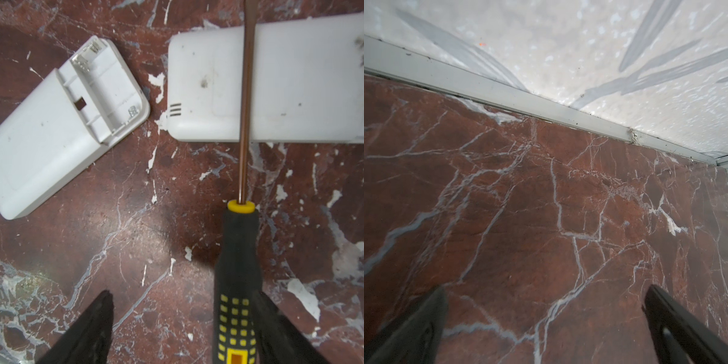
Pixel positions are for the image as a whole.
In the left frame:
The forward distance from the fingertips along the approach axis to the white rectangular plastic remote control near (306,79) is 4.7 centimeters.
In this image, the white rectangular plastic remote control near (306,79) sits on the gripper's right.
